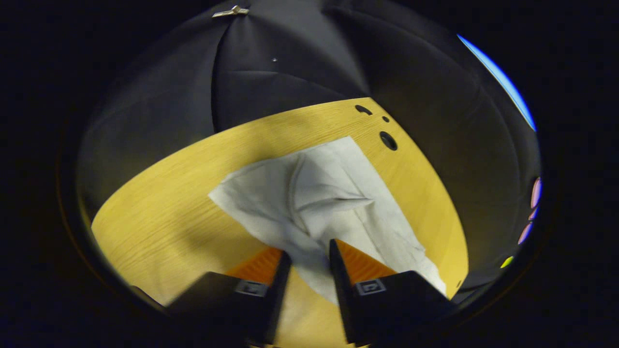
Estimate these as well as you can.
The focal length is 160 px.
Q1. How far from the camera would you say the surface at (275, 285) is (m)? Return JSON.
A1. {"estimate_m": 0.063}

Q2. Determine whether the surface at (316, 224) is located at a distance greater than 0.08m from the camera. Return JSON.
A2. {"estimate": true}

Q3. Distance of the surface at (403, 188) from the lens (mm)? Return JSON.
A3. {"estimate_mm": 254}

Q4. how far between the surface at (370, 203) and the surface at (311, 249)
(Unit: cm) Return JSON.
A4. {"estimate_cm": 10.4}

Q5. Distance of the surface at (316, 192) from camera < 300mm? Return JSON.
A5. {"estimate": true}

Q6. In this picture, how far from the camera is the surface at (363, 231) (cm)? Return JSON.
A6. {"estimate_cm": 16.6}

